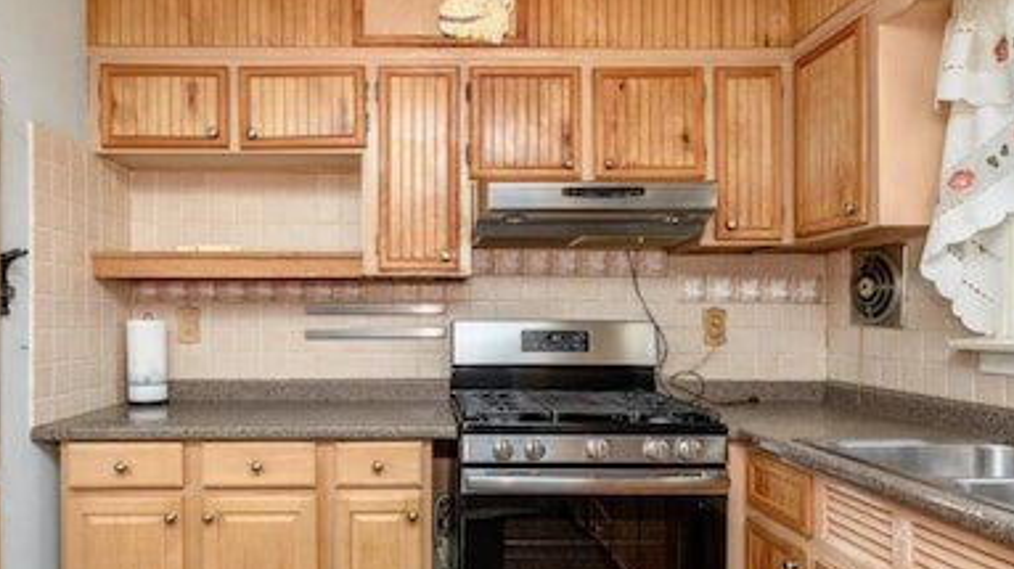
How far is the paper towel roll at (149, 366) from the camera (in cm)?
259.8
